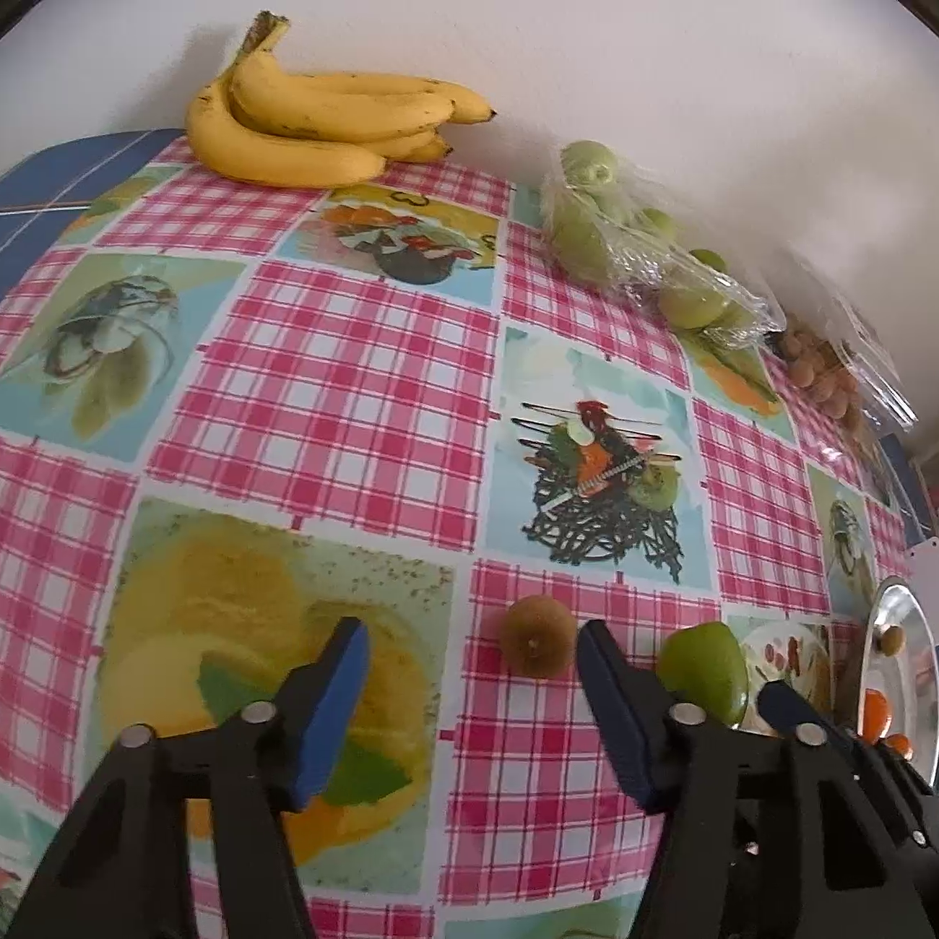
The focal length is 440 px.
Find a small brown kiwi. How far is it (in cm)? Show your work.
Location: (535, 637)
Endpoints: (535, 595), (535, 679)
Size in the image = 679 - 595 = 84 px
Physical size ≈ 2.6 cm
Depth = focal length · physical size / size in the image = 440 · 2.6 / 84 = 13.6 cm
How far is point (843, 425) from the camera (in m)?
0.324
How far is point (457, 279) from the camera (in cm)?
20.6
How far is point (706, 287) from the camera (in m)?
0.215
